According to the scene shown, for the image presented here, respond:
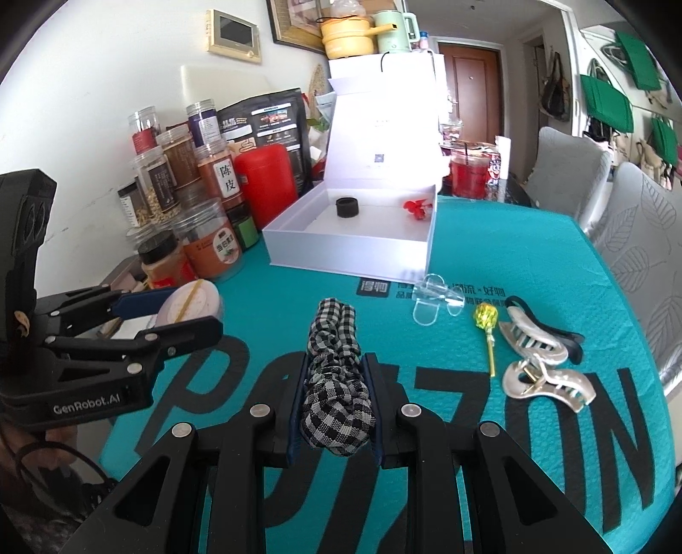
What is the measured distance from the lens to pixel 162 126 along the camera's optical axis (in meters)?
0.359

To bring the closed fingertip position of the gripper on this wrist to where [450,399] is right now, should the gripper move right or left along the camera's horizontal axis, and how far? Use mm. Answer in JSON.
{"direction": "right", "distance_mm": 93}

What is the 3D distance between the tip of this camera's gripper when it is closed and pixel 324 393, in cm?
5.0

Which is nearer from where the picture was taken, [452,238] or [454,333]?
[454,333]

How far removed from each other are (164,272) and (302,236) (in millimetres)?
188

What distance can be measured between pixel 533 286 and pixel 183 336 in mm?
366

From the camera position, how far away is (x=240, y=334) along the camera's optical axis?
278mm

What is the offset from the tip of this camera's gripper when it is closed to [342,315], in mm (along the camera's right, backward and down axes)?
(3, -10, -24)

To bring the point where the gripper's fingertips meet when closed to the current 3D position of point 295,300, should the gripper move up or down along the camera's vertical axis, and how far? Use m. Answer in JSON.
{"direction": "up", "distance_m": 0.025}

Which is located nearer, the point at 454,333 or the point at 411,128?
the point at 454,333

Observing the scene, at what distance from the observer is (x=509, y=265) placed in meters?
0.304

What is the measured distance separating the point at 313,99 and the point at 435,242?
62.9 cm

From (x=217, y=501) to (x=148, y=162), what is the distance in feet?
1.360

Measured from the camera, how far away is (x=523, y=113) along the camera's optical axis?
6.495 feet

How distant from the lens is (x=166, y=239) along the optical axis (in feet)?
0.922

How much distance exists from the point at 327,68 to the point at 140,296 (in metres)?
1.381

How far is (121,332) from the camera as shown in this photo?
11.81 inches

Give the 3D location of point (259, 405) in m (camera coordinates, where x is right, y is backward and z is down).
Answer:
(-0.025, -0.078, 0.038)

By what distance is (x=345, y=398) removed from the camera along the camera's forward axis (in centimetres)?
7.9

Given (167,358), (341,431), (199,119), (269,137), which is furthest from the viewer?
(269,137)

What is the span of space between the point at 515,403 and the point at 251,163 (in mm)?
476

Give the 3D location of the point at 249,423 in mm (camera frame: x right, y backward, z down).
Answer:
(-26, -69, 40)

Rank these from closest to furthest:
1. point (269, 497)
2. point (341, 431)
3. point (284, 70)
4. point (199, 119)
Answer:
point (341, 431)
point (269, 497)
point (199, 119)
point (284, 70)

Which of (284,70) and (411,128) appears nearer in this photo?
(411,128)

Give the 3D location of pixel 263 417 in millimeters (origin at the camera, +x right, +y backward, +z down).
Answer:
(-22, -72, 39)

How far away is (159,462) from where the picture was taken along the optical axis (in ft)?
0.158

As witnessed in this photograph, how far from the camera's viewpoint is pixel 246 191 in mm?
417
